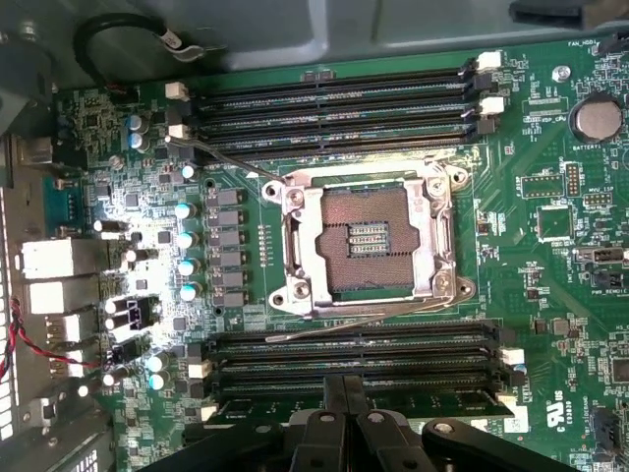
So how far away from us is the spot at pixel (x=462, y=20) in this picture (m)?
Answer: Roughly 0.171 m.
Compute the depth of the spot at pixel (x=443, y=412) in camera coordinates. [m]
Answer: Roughly 0.170 m.
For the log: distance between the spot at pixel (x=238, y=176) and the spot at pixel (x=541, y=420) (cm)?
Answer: Roughly 19.7 cm.
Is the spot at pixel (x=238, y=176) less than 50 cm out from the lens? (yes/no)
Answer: Yes.
